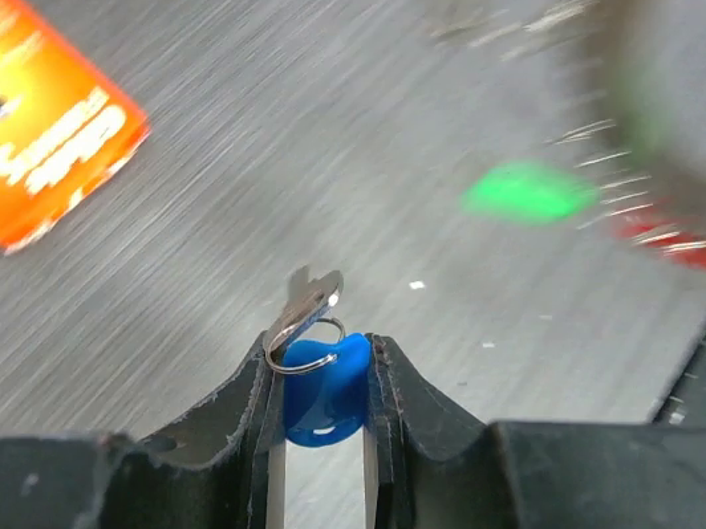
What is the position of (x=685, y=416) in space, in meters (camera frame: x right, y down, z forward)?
(0.240, 0.110, 0.374)

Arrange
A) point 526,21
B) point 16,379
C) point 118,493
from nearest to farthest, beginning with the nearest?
point 118,493, point 16,379, point 526,21

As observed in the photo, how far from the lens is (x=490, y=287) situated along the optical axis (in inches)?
13.71

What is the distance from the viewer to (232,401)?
0.299 feet

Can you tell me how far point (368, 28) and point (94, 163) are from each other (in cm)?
20.1

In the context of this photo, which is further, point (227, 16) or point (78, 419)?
point (227, 16)

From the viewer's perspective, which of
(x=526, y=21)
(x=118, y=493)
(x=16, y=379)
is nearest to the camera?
(x=118, y=493)

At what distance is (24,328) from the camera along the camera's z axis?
26.4 cm

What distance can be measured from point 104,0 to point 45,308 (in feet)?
0.608

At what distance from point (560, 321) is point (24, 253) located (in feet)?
1.090

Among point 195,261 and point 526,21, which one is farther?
point 526,21

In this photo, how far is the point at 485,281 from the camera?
348 mm

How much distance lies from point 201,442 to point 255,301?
0.765 feet

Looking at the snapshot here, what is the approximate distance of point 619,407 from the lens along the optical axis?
36.0 cm

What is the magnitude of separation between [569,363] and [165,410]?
26.2cm

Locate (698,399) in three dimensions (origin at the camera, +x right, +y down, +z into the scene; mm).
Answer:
(253, 99, 380)

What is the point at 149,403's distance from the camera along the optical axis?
0.275 m

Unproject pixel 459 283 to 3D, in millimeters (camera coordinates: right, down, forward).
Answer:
(70, 12, 342)

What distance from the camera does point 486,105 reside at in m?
0.374

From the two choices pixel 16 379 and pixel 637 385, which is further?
pixel 637 385

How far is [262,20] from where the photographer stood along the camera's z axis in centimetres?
33.7

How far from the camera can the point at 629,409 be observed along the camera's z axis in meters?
0.362

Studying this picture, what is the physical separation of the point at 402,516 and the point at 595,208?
1.192ft
